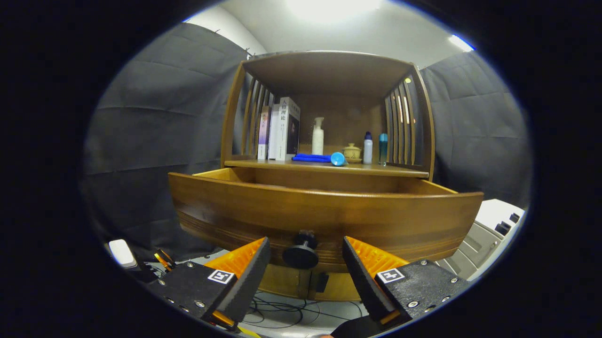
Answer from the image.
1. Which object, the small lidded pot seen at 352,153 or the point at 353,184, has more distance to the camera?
small lidded pot seen at 352,153
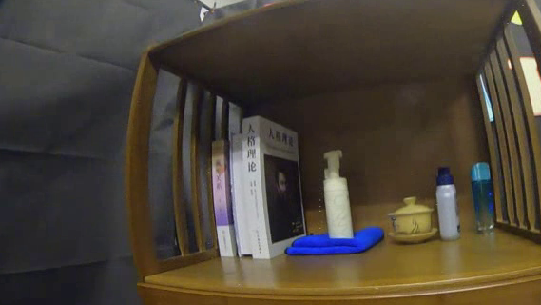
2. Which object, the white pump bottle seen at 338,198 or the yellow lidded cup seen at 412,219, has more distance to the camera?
white pump bottle
